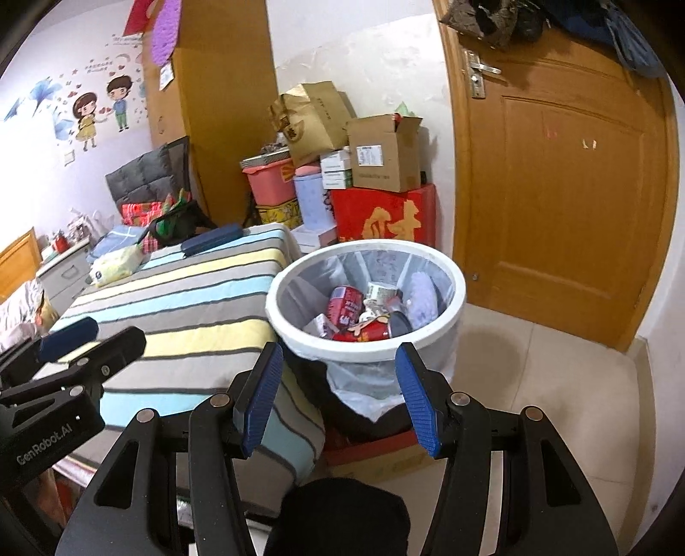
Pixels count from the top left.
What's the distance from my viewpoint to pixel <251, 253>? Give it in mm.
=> 452mm.
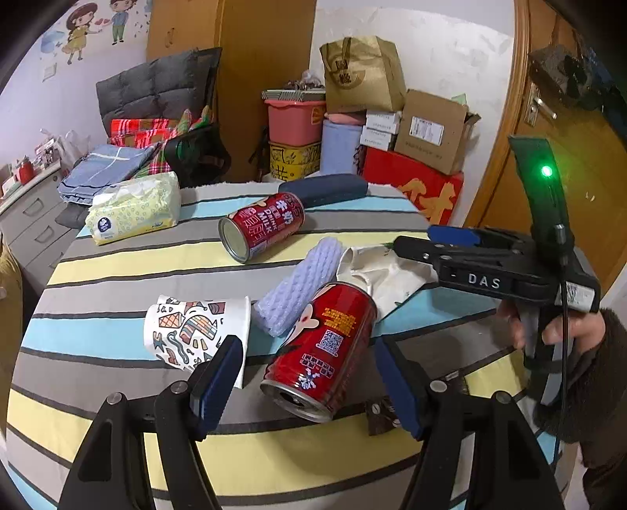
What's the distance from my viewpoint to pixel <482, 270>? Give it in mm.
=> 106mm.
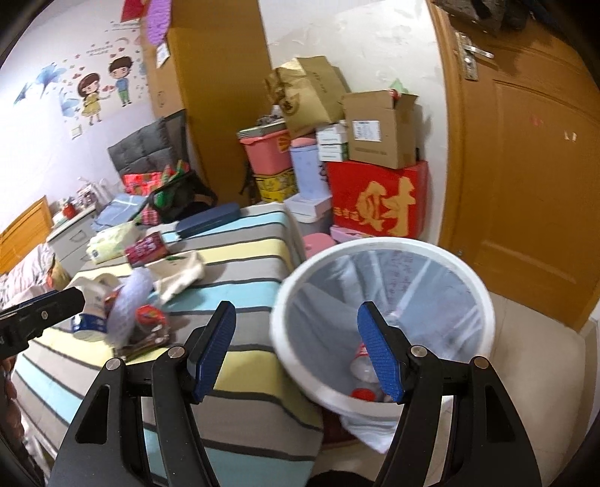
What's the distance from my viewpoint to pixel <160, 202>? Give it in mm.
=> 715mm.
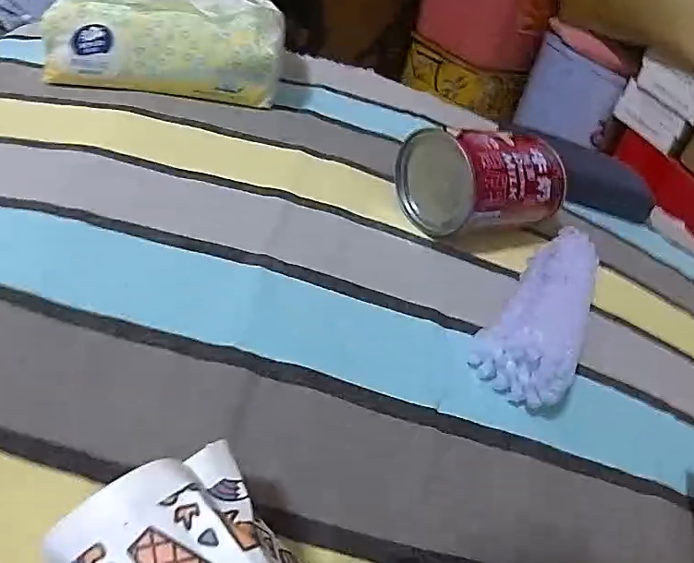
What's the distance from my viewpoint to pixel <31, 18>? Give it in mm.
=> 467mm.
